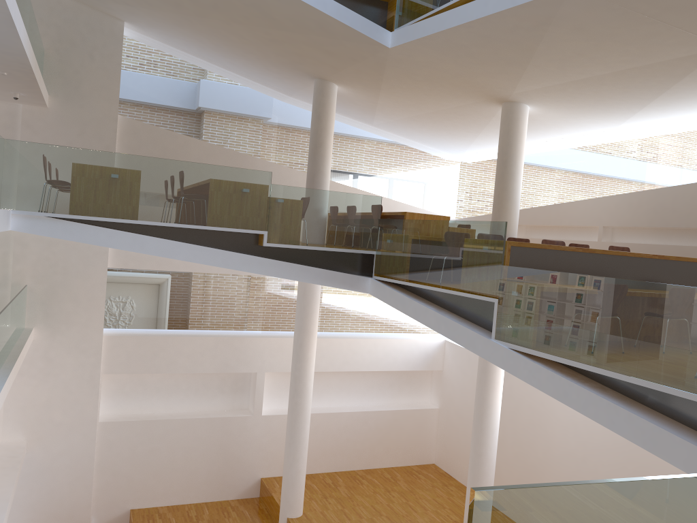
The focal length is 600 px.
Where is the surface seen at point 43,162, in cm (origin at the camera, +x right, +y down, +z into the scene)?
(-341, -111, 676)

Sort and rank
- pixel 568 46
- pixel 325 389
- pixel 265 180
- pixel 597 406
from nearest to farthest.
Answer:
pixel 597 406 → pixel 568 46 → pixel 265 180 → pixel 325 389

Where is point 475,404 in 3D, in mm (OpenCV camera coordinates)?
(2084, 2353, 9912)

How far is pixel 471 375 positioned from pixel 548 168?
474cm

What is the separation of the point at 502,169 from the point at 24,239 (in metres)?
8.27

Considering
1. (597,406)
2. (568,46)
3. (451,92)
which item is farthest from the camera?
(451,92)

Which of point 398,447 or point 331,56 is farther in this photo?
point 398,447

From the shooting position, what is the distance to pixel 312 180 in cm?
1083

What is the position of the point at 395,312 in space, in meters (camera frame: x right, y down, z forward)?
(1.08, 1.18, 13.99)

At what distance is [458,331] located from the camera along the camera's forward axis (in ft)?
22.0

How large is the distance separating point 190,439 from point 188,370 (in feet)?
4.64

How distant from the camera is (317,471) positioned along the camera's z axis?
43.4 feet

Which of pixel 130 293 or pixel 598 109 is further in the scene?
pixel 130 293

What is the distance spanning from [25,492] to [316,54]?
9.23 metres

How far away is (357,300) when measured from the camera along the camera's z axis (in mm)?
13587

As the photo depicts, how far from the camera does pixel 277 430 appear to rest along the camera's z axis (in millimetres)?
12797

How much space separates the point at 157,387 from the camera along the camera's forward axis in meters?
12.2

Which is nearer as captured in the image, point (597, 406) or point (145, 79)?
point (597, 406)

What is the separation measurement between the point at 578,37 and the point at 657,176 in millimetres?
3716

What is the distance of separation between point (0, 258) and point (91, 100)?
321cm

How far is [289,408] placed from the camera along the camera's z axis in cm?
1105

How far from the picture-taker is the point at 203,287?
12229mm

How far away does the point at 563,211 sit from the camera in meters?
11.0
